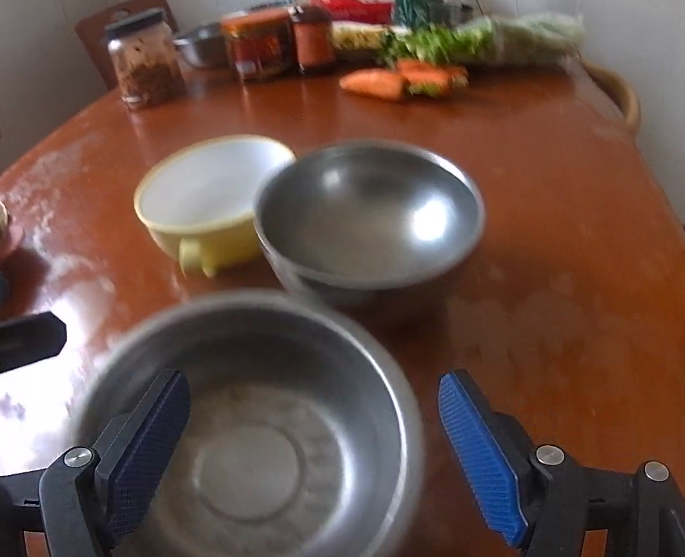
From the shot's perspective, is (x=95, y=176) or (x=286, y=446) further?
(x=95, y=176)

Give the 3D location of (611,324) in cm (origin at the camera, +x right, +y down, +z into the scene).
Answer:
(17.2, 3.0, 21.0)

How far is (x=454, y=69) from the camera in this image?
0.453 m

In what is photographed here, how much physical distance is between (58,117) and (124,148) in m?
1.070

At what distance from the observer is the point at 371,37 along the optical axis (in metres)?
0.585

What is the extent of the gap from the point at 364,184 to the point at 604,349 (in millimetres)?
178

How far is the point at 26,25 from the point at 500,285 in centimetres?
149.1

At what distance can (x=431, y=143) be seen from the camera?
36.0cm

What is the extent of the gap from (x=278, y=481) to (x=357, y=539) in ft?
0.163

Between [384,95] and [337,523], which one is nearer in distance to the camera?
[337,523]

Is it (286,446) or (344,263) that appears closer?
(286,446)

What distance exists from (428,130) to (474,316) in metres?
0.233

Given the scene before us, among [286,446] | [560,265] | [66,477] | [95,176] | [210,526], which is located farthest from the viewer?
[95,176]

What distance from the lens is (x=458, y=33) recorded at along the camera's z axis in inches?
17.78

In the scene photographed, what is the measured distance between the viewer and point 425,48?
44.5 centimetres

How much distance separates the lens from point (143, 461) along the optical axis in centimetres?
7.8

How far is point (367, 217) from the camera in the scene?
229 millimetres

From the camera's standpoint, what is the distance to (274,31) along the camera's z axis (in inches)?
18.28

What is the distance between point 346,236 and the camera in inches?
8.78

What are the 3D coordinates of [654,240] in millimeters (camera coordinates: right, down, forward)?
(266, -30, 260)

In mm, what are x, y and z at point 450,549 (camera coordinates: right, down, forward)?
(48, 116, 138)

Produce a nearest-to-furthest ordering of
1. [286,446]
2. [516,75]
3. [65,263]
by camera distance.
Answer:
1. [286,446]
2. [65,263]
3. [516,75]

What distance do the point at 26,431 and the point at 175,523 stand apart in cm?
11.8
